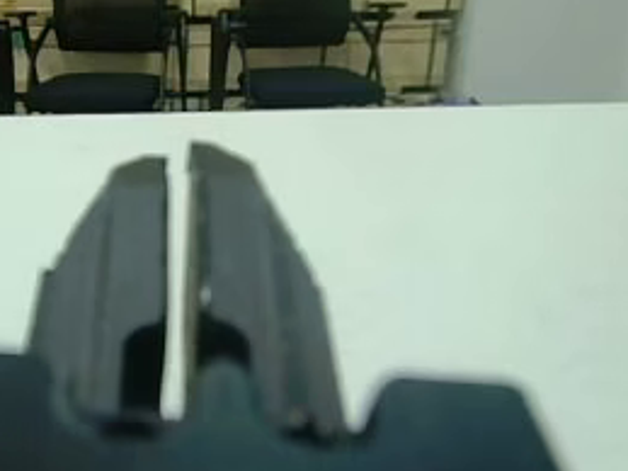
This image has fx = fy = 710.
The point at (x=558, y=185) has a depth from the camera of 50cm.
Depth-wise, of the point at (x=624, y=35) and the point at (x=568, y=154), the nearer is the point at (x=568, y=154).
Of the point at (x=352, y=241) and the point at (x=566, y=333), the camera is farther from the point at (x=352, y=241).
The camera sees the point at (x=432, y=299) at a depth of 33cm.
